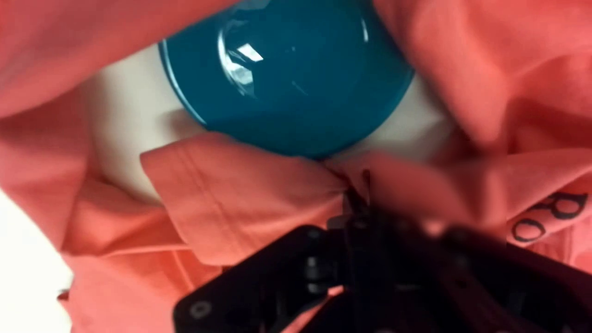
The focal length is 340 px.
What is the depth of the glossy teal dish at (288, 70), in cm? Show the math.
Physical size ~ 8.8 cm
Edges: (197, 120), (385, 31)
Apparent size = sqrt((385 - 197)**2 + (120 - 31)**2) = 208 px
Depth = focal length * physical size / apparent size = 340 * 8.8 / 208 = 14.4 cm
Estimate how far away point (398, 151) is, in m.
0.17
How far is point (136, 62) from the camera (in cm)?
14.4
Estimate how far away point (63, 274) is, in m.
0.22
